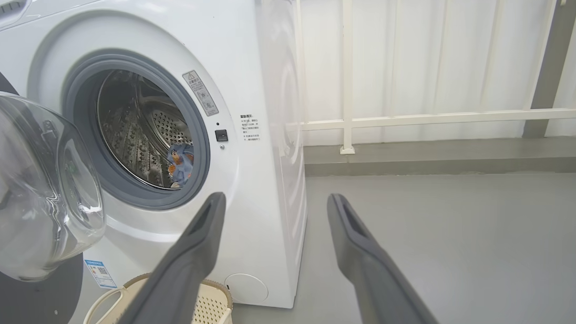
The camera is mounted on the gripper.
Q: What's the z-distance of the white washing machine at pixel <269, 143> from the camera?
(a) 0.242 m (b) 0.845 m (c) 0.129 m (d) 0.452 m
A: d
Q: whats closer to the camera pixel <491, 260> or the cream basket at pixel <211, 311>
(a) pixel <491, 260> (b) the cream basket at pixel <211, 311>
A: b
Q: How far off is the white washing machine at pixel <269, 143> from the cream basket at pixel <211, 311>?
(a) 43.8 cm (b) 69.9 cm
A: a
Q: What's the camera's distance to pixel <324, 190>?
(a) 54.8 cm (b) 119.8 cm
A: b
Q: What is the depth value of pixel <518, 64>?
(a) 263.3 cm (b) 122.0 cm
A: b
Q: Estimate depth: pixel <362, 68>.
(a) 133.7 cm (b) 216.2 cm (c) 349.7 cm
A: a
